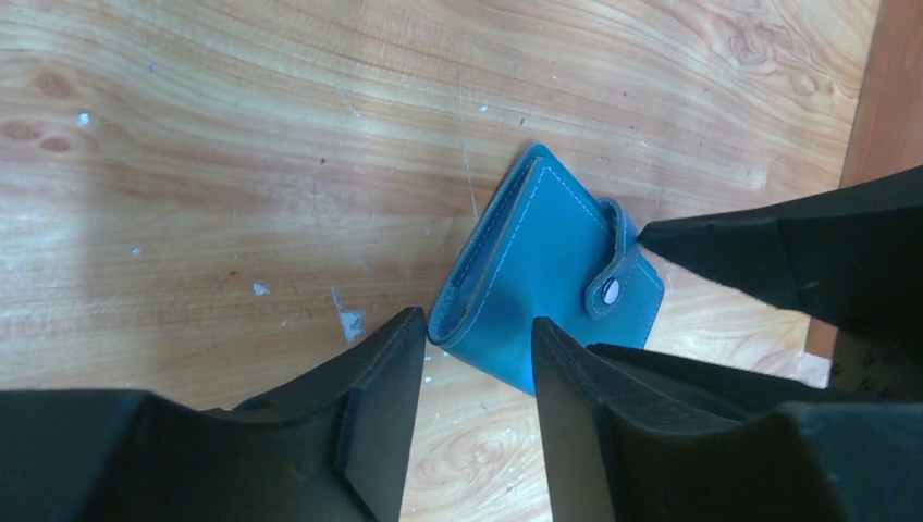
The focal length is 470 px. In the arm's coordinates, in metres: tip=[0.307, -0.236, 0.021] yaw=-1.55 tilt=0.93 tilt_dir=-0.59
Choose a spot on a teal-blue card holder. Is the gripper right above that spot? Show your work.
Teal-blue card holder: pixel (552, 263)
Going straight down, the gripper lands at: (467, 324)
Gap right in the picture ~ 0.032 m
Gap up in the picture ~ 0.017 m
Picture right, in the arm's axes = (cos(yaw), sin(yaw)) = (cos(-1.55), sin(-1.55)) = (0.021, -1.000)
Picture up, in the arm's axes = (-sin(yaw), cos(yaw)) = (1.000, 0.021)
Move = gap right * picture right + gap up * picture up = 0.032 * (0.021, -1.000) + 0.017 * (1.000, 0.021) = (0.018, -0.032) m
Target = tip + move = (0.307, -0.236) + (0.018, -0.032) = (0.325, -0.268) m
Length of the move = sqrt(0.018**2 + (-0.032)**2) = 0.037 m
Lined up (within 0.02 m)? 0.037 >= 0.02, so no
